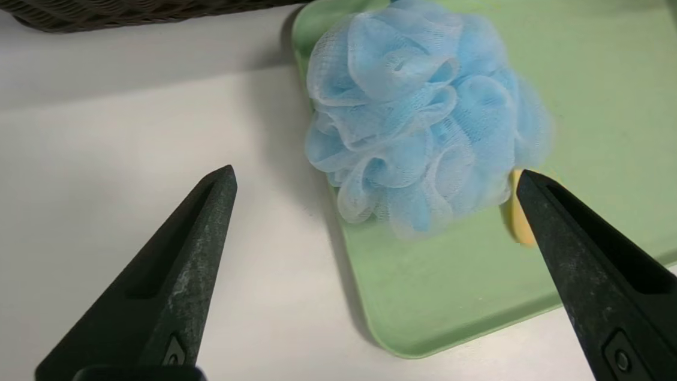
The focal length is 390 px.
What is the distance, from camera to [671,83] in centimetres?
35.6

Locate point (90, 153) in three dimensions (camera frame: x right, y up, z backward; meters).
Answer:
(-0.164, 0.025, -0.255)

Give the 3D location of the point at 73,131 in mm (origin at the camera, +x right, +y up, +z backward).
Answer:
(-175, 39, -255)

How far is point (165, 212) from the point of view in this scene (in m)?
0.257

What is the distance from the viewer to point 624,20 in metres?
0.358

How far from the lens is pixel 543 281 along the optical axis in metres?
0.297

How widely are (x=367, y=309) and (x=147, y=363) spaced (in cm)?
21.7

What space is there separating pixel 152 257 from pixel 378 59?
144 mm

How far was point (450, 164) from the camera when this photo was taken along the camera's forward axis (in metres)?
0.196

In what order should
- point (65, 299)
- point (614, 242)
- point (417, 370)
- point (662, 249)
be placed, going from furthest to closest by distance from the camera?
point (662, 249), point (417, 370), point (65, 299), point (614, 242)

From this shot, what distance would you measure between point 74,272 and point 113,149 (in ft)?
0.267

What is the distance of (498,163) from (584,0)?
26.6cm

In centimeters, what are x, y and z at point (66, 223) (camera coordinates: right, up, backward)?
(-17.2, -2.1, -24.5)

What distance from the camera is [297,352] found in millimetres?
257

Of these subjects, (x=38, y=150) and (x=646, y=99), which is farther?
(x=646, y=99)

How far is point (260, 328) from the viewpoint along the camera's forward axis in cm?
25.6

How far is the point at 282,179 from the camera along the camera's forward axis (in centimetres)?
27.5

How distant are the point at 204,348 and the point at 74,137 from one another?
162 mm

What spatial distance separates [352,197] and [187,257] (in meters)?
0.140

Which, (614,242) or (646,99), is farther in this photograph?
(646,99)

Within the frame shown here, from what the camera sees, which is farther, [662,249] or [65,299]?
[662,249]

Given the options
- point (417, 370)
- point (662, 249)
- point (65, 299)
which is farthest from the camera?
point (662, 249)

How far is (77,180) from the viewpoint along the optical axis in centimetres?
25.1
